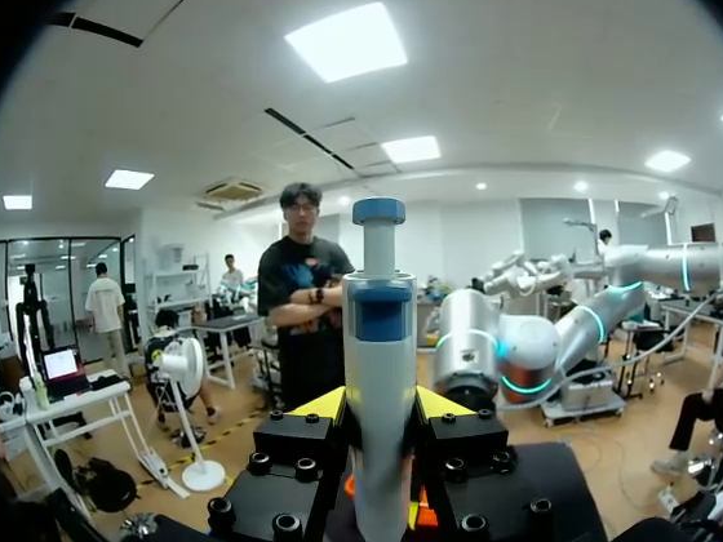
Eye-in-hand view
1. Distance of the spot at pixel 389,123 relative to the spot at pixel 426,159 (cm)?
109 cm
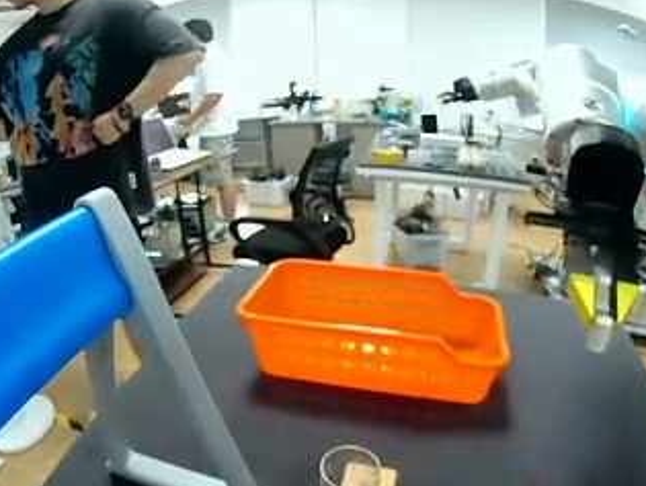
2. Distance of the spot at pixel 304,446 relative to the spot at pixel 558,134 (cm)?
40 cm
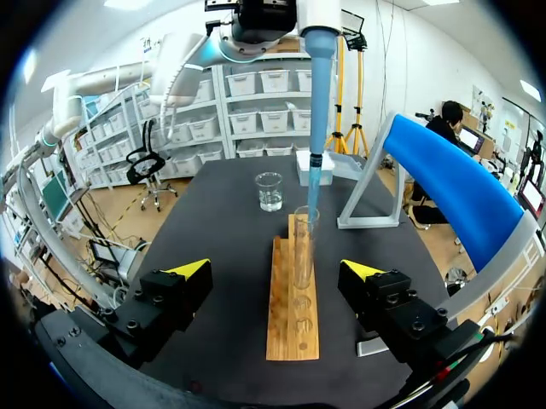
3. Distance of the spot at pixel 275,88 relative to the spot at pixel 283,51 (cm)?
43 cm
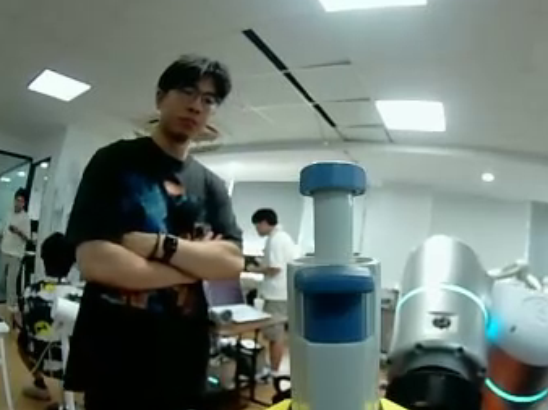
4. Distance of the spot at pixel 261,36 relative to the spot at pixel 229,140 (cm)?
254 cm
